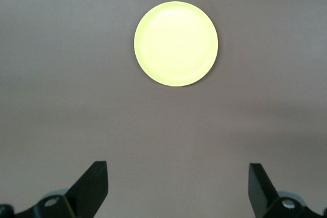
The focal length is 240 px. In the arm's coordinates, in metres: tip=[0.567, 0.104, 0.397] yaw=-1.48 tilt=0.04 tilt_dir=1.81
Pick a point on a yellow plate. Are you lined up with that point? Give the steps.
Yellow plate: pixel (176, 44)
Going straight down, the gripper lands at: (196, 86)
Error right in the picture: about -0.046 m
Error up in the picture: about 0.096 m
Picture right, in the arm's axes = (cos(yaw), sin(yaw)) = (cos(-1.48), sin(-1.48)) = (0.091, -0.996)
Picture up, in the arm's axes = (-sin(yaw), cos(yaw)) = (0.996, 0.091)
Move = error right * picture right + error up * picture up = -0.046 * (0.091, -0.996) + 0.096 * (0.996, 0.091) = (0.091, 0.055) m
Goal = tip + move = (0.567, 0.104) + (0.091, 0.055) = (0.658, 0.159) m
Distance to move = sqrt(0.091^2 + 0.055^2) = 0.106 m
Lined up (within 0.02 m)? 0.106 >= 0.02, so no
